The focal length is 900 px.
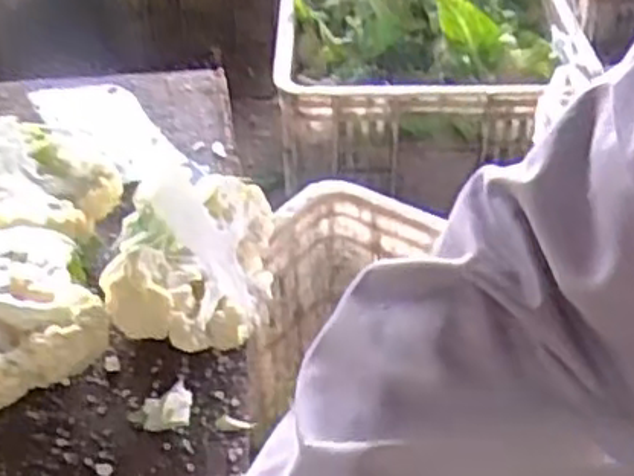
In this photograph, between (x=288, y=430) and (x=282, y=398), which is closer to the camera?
(x=288, y=430)

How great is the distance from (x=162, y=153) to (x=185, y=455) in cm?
31.8

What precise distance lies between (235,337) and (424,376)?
1.017ft

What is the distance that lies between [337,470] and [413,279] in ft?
0.235

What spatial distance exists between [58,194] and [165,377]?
0.167 m

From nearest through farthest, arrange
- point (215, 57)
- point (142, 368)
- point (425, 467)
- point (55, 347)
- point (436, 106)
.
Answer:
1. point (425, 467)
2. point (55, 347)
3. point (142, 368)
4. point (436, 106)
5. point (215, 57)

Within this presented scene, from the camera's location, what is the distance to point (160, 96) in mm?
901

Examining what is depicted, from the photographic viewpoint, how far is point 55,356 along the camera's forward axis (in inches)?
21.10

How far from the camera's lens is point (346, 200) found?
79.8 centimetres

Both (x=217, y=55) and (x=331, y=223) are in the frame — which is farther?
(x=217, y=55)

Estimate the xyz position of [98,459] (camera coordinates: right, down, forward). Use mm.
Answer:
(-131, 133, 541)

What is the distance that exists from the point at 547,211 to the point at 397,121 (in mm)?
694

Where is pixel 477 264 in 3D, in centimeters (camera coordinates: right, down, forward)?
(5.3, 0.9, 29.4)

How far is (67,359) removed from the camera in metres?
0.542

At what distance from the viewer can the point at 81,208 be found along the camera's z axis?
0.660 metres

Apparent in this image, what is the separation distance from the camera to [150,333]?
0.569 meters

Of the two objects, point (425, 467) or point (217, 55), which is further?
point (217, 55)

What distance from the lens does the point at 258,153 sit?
4.620 ft

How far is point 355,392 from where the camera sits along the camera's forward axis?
307mm

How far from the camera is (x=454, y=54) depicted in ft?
3.526

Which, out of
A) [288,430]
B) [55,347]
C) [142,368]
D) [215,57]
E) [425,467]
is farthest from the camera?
[215,57]

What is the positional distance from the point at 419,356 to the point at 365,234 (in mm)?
516

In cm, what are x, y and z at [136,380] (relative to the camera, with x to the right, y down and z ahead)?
(-11.8, 9.3, 59.3)
